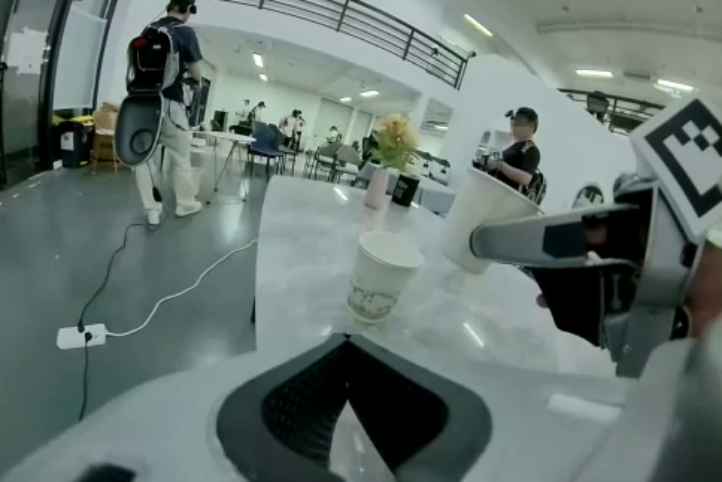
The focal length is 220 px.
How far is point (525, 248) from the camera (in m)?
0.104
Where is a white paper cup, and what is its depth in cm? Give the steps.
Location: (384, 276)
Edges: (354, 271), (410, 282)
Size in pixels = sqrt((410 - 354)**2 + (282 - 271)**2) = 57 px
True size ~ 5.8 cm
Distance = focal length * true size / size in pixels = 220 * 5.8 / 57 = 22.4 cm
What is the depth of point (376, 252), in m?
0.220
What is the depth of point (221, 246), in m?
1.486
